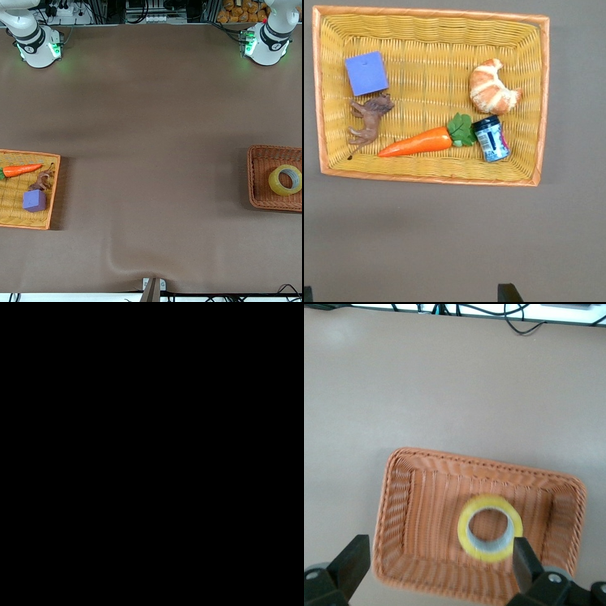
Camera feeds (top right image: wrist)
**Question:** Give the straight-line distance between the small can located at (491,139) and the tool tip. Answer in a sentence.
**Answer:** The Euclidean distance from the gripper fingertips to the small can located at (491,139) is 43.4 cm.

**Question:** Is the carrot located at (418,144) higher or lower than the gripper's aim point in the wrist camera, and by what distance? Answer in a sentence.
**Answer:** The gripper-frame vertical offset from the gripper line to the carrot located at (418,144) comes out to 6.8 cm up.

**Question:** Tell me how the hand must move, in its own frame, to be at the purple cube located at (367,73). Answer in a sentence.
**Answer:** Your fingertips get to the purple cube located at (367,73) if you move the hand 8.7 cm to the left, 18.8 cm up and 39.3 cm forward.

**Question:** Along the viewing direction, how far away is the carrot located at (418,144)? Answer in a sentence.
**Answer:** The z-distance from the camera to the carrot located at (418,144) is 58.4 cm.

